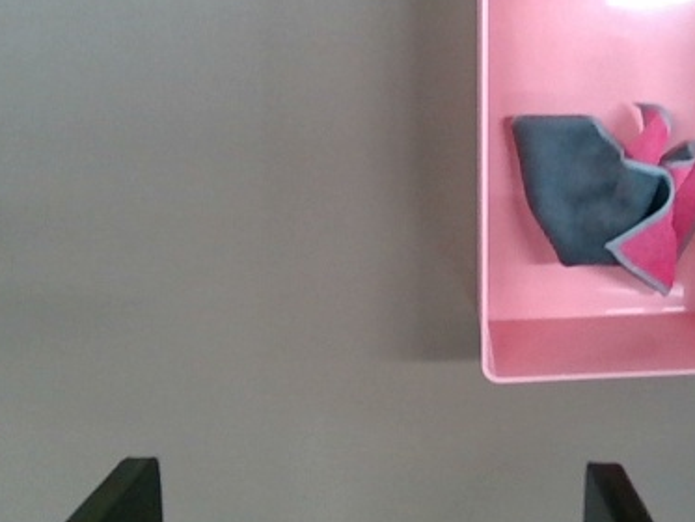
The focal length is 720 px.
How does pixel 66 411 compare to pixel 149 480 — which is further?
pixel 66 411

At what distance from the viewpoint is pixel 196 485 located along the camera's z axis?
2.279 feet

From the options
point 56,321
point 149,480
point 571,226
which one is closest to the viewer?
point 149,480

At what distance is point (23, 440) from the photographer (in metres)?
0.688

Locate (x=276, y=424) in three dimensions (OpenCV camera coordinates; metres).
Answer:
(-0.062, 0.147, 0.673)

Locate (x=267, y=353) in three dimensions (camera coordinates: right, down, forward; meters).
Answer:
(-0.068, 0.080, 0.653)

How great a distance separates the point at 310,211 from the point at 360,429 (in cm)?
20.8

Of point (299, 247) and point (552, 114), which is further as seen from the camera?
point (299, 247)

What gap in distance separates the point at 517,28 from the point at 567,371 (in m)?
0.275

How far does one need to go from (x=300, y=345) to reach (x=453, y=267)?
151 mm

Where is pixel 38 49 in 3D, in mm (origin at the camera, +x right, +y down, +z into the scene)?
(-243, -168, 588)

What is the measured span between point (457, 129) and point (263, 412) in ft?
1.006

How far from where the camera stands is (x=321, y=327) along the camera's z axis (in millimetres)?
644

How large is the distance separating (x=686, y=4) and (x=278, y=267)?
0.404 m

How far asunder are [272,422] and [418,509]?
162 mm

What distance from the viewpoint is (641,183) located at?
0.534 meters

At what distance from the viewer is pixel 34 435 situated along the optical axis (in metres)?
0.686

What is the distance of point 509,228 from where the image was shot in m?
0.611

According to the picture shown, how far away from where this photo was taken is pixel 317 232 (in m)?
0.620

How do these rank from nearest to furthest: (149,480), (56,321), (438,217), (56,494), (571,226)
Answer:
(149,480)
(571,226)
(438,217)
(56,321)
(56,494)

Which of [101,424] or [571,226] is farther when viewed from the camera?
[101,424]

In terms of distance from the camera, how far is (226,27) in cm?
57.4

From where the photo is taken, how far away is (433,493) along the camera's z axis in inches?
27.00
